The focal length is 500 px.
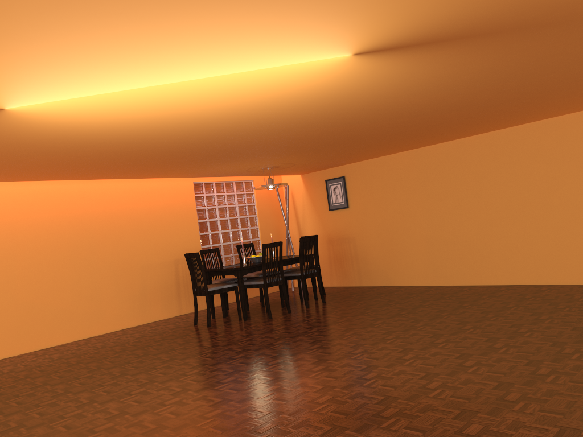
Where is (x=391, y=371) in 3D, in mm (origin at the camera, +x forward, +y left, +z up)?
(3039, -601, -920)

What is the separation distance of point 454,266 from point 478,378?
346cm

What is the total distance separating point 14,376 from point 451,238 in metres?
4.72

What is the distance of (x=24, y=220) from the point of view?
17.4ft

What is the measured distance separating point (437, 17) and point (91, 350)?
4338 millimetres

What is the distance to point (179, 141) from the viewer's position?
155 inches

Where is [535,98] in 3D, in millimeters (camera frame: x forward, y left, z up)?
(4023, -1944, 959)

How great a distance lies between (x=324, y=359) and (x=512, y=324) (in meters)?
1.48

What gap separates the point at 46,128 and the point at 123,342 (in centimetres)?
270

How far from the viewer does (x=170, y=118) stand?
3.19 meters

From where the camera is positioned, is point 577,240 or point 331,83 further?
point 577,240

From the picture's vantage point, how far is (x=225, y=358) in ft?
12.7

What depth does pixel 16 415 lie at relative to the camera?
3.11 meters

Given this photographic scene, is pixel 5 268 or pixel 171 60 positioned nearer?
pixel 171 60

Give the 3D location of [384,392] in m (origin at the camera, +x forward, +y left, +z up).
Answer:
(2.68, -0.49, -0.93)

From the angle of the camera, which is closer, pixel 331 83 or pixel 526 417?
pixel 526 417

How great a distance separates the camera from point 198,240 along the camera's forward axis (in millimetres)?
6785

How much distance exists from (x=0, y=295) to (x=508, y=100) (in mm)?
5051

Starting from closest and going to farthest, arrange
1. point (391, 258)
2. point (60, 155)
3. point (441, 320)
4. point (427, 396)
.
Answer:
point (427, 396), point (60, 155), point (441, 320), point (391, 258)

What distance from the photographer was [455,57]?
2.66 m

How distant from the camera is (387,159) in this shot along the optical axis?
6.59 m

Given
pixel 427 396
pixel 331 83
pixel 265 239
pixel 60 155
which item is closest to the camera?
pixel 427 396

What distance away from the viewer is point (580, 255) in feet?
16.6
